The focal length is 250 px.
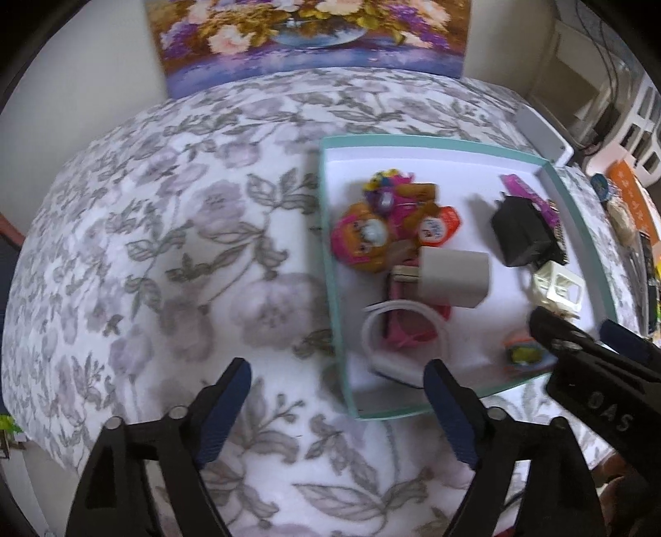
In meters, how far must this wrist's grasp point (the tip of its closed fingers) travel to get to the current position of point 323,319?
0.050

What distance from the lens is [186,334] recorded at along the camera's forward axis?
175 mm

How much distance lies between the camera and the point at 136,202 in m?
0.229

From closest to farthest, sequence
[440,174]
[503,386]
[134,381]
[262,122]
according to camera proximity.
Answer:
[503,386]
[134,381]
[440,174]
[262,122]

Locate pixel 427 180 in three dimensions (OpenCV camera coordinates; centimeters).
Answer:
(8.9, -10.7, 21.7)

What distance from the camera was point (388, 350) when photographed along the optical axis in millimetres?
153

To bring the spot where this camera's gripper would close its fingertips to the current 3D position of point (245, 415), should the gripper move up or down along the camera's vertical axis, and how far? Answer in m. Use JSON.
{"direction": "down", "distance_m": 0.052}

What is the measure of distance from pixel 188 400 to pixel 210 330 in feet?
0.192

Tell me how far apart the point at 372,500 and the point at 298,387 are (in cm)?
9.9

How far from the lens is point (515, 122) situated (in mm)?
272

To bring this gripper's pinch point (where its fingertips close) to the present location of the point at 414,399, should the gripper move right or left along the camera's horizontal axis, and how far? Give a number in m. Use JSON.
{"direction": "right", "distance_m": 0.054}

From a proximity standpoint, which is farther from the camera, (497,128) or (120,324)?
(497,128)

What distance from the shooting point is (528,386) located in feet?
0.498

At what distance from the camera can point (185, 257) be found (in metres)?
0.199

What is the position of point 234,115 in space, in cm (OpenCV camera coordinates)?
(-13.4, -23.5, 26.2)

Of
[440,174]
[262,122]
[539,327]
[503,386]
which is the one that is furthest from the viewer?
[262,122]

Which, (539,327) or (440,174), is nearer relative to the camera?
(539,327)

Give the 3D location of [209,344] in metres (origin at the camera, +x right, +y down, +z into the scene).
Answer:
(-0.095, 0.041, 0.172)

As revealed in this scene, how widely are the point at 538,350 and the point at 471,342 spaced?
0.054 metres

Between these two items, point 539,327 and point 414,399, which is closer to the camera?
point 539,327

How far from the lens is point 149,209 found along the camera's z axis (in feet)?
0.730

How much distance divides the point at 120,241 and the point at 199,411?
0.266 metres

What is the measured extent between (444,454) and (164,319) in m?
0.243

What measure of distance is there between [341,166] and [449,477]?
0.920 ft

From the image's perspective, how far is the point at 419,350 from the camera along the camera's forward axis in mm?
165

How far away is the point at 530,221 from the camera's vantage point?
155 mm

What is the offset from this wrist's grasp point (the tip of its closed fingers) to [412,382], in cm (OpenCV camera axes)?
(4.4, 1.6, 0.0)
